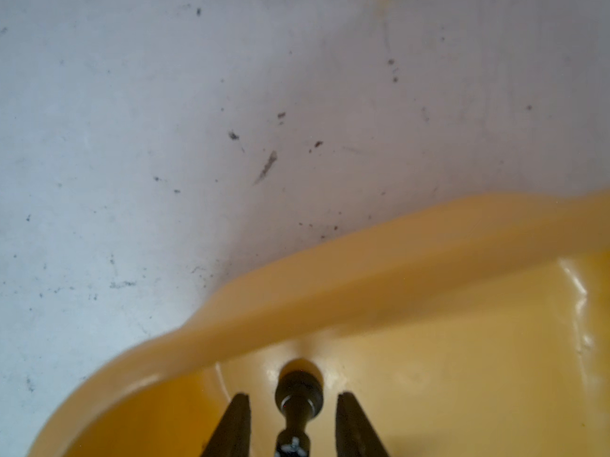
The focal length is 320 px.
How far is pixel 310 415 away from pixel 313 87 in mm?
99

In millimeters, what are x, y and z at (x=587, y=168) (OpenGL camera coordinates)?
(86, 17, -100)

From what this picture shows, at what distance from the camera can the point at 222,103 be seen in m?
0.101

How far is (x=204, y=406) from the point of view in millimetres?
115

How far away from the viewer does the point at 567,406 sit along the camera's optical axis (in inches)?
4.59

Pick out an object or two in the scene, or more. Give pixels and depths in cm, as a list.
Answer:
- notched crown (292, 454): 9.2 cm
- yellow tray (484, 346): 11.2 cm

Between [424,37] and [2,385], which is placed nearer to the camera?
[424,37]

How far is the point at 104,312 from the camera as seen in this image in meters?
0.119

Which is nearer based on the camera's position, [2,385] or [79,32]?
[79,32]

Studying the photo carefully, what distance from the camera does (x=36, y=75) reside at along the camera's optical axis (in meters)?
0.101

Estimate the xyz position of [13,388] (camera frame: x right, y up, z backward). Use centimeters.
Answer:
(-12.4, -6.4, -12.9)

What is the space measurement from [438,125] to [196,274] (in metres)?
0.094

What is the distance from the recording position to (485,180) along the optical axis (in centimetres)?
10.3

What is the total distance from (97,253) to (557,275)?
0.158 meters

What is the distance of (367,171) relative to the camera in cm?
10.4

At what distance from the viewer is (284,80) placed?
99 mm

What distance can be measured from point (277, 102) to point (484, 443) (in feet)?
0.455
